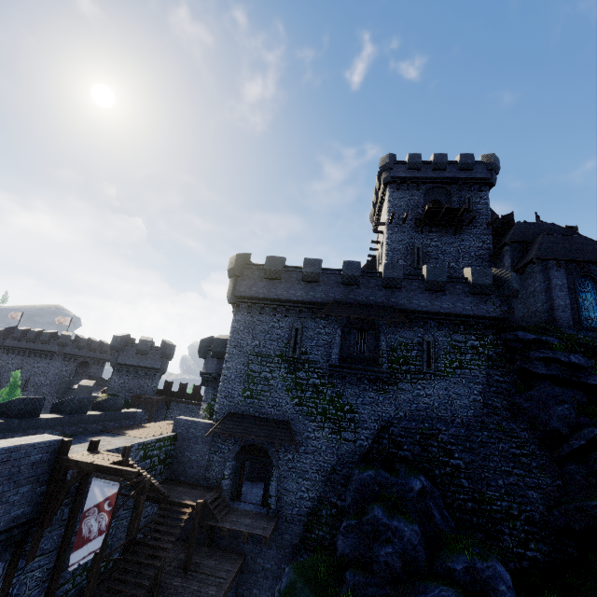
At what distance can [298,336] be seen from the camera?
2200 cm

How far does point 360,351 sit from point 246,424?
38.6ft

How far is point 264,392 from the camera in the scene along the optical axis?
2122 centimetres

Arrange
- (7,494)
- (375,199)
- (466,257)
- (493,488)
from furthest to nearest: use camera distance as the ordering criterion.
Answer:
(375,199)
(466,257)
(493,488)
(7,494)

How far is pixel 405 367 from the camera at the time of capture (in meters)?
20.5

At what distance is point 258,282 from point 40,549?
57.8 ft

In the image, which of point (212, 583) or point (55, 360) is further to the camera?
point (55, 360)

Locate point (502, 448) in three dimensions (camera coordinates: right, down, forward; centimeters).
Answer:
(1230, 904, 1802)

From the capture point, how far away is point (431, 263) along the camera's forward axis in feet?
93.0

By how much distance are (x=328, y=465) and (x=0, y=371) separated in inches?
2139

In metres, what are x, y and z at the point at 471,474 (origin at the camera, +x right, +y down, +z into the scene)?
(10.24, 10.40, 17.66)

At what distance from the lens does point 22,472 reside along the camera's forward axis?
10.2 m

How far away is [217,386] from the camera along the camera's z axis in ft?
86.8

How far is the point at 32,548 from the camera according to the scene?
10617 millimetres

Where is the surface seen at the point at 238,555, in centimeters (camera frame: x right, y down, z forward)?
(-364, 1554, 1805)

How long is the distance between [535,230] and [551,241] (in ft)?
12.1

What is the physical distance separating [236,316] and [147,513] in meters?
13.5

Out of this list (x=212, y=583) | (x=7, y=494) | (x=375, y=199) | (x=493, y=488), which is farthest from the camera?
(x=375, y=199)

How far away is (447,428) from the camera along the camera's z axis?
1884cm

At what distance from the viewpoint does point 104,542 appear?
12.4 m

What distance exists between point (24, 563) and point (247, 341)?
1463cm

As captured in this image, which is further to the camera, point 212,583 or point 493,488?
point 493,488

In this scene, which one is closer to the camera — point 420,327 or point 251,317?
point 420,327
